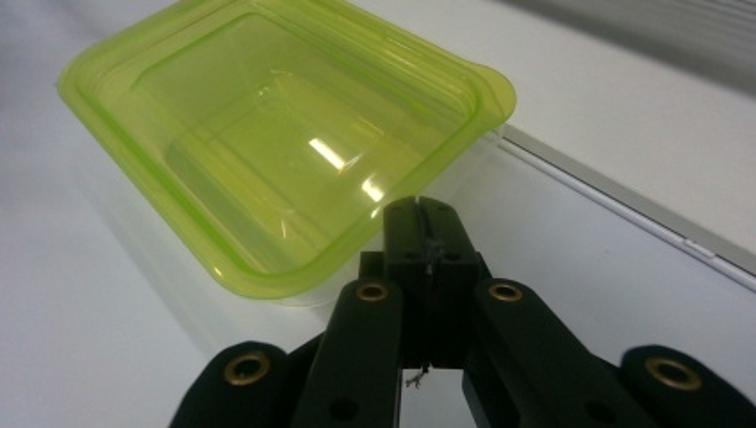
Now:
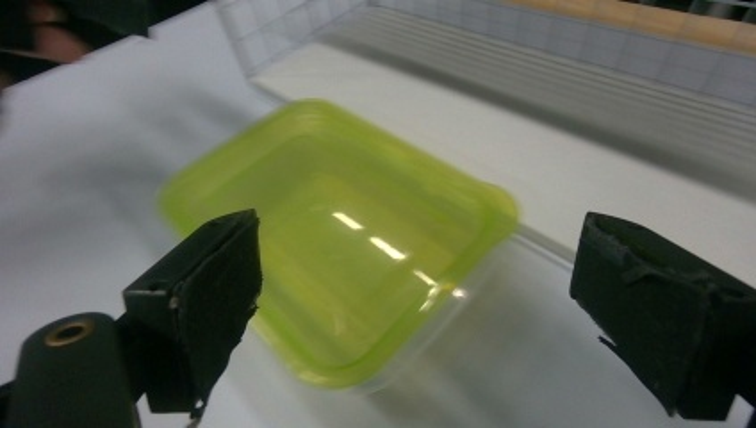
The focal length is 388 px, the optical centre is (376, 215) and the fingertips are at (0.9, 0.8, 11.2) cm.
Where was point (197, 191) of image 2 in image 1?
[115, 76]
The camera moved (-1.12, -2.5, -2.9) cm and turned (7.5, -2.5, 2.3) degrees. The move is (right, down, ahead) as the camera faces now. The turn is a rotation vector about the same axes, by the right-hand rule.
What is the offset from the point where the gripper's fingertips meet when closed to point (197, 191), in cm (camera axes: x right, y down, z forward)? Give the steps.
Same point in image 1: (115, 76)
Lens distortion: small
Without the rotation = (115, 76) rotated by (-7.5, 2.5, -2.3) degrees = (143, 143)
Shift in x = 143 - 197 = -54 px
Pixels from centre = 143 - 376 = -233 px
Depth = (focal length × move right - pixels from centre × move ahead) / shift = (388 × (-1.12) - (-233) × (-2.9)) / (-54) = (-434.56 - 675.7) / (-54) = -1110.26 / (-54) = 20.6 cm
Right of the camera = (x - centre x) × depth / focal length = (197 - 376) × 20.6 / 388 = -9.5 cm
Down from the camera = (y - centre y) × depth / focal length = (191 - 215) × 20.6 / 388 = -1.3 cm
From the fingertips = (right, down, depth) - fingertips = (-9.5, -1.3, 20.6) - (0.9, 0.8, 11.2) = (-10.4, -2.1, 9.4) cm
Between the fingers? no
